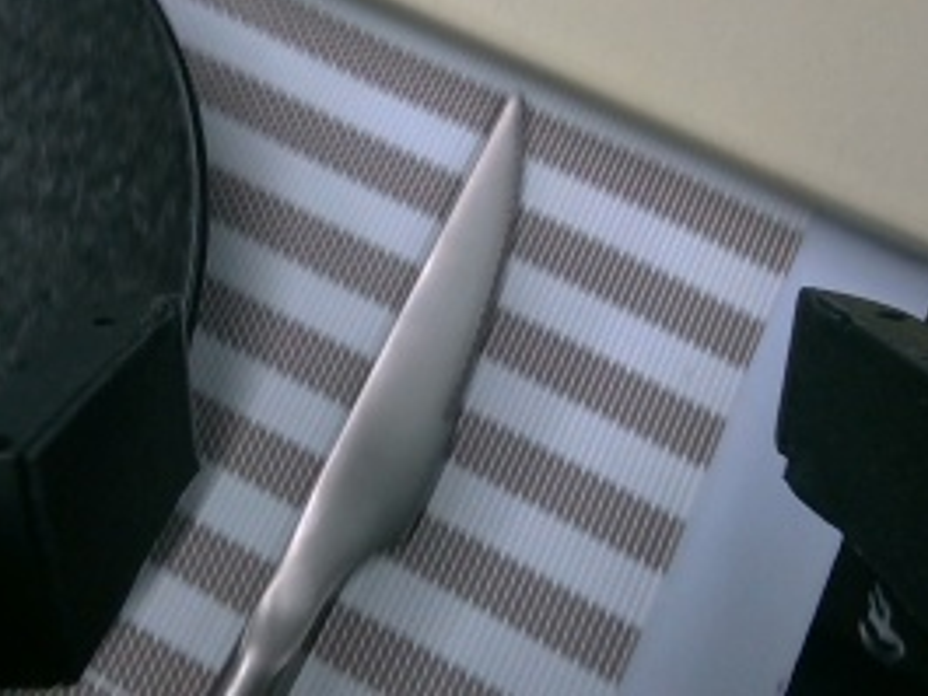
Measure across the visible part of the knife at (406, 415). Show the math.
Physical span ≈ 2.1 cm
Endpoints: (362, 393), (450, 437)
Apparent span = √((450 - 362)² + (437 - 393)²) = 98 px
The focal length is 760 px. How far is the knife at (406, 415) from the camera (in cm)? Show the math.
Distance = focal length · physical span / apparent span = 760 · 2.1 / 98 = 16.3 cm
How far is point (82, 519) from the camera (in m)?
0.07
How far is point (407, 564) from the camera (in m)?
0.16
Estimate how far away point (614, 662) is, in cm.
15.1
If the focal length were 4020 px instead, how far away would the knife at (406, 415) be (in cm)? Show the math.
Distance = focal length · physical span / apparent span = 4020 · 2.1 / 98 = 86.1 cm
